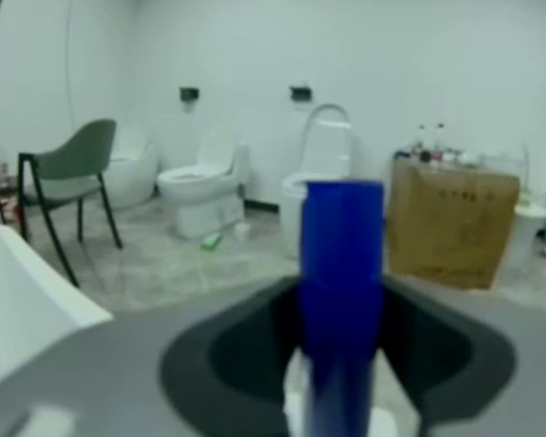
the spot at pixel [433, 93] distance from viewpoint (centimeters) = 133.2
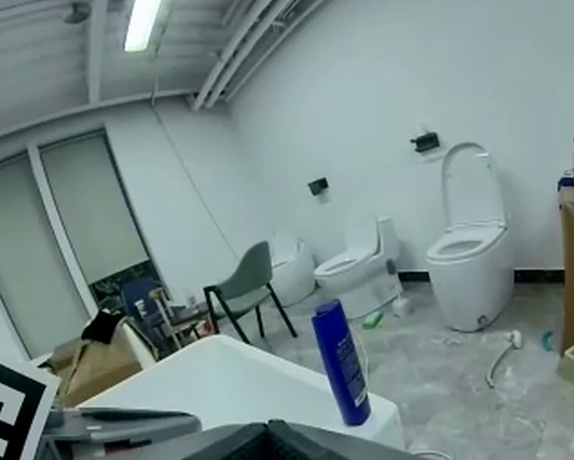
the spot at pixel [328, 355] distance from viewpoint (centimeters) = 30.7
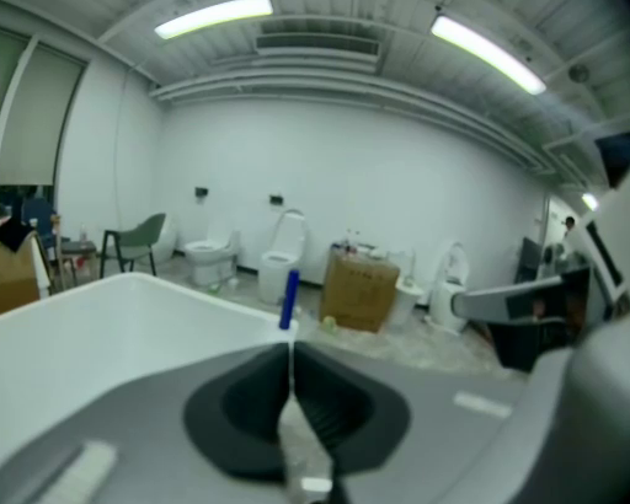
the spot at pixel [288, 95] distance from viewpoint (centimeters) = 196.2
